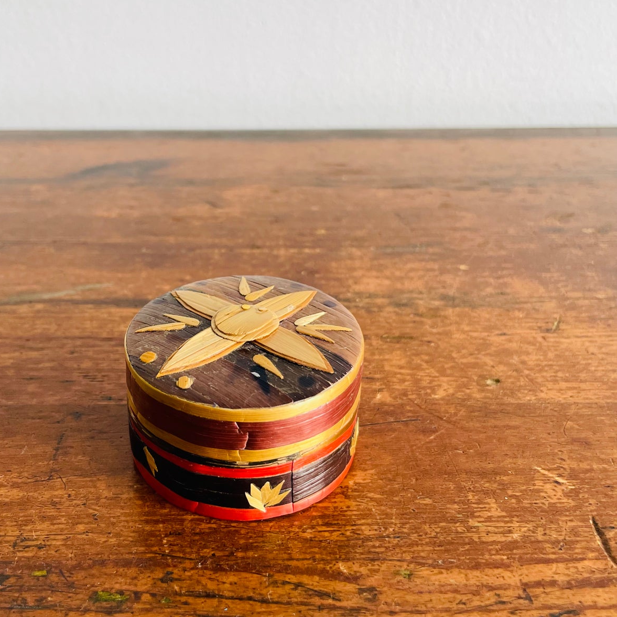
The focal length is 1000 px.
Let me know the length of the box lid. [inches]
2.7 in
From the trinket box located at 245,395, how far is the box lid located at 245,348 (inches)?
0.9 in
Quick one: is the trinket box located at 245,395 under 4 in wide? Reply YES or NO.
YES
